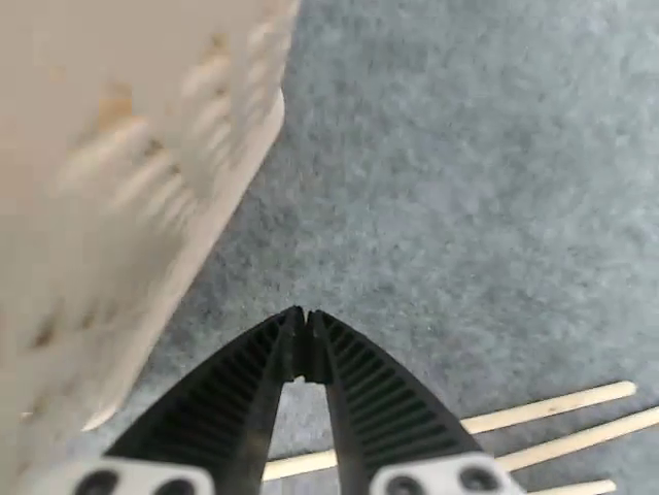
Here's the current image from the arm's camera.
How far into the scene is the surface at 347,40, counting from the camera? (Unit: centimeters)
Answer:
19.4 cm from the camera.
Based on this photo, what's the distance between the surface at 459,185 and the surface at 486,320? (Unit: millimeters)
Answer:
My estimate is 56 mm.
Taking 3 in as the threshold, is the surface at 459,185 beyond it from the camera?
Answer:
Yes
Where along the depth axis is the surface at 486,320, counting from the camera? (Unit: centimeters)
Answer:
I'd say 18.9 cm.
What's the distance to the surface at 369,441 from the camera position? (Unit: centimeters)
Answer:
8.6 cm.
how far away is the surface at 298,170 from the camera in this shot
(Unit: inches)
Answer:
7.3 in.
